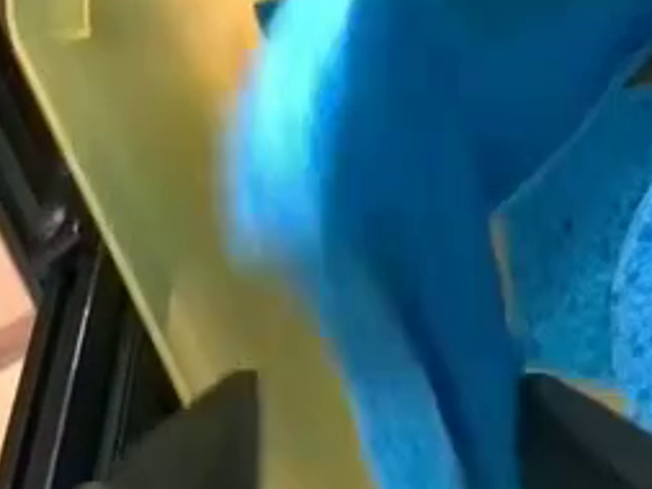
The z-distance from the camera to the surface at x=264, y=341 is 0.19m.
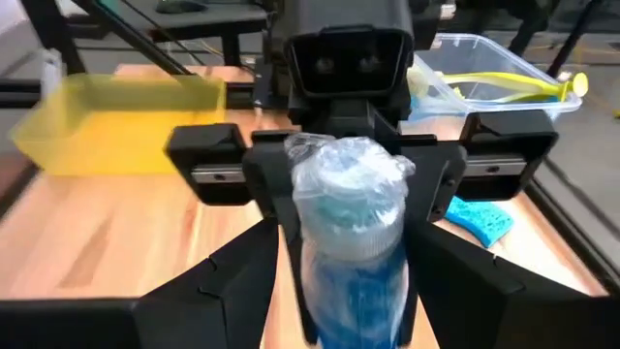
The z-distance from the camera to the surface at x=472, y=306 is 0.07m.
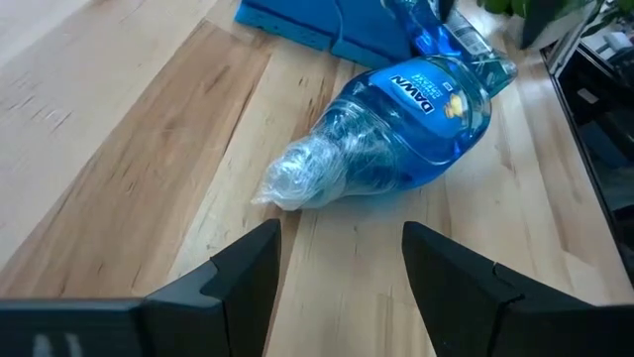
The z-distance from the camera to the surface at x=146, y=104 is 0.14m.
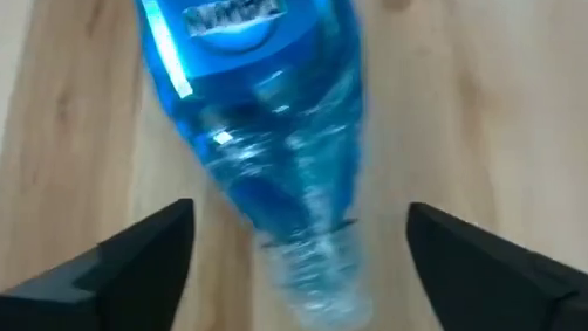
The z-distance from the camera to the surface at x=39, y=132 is 0.13m.
